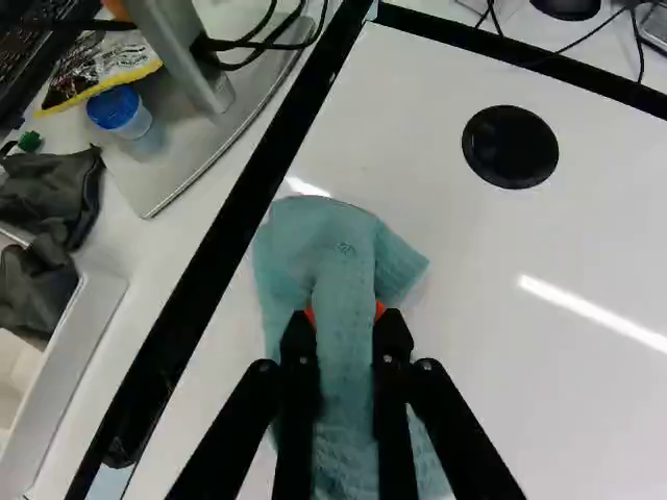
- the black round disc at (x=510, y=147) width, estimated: 9 cm.
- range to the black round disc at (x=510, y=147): 23 cm.
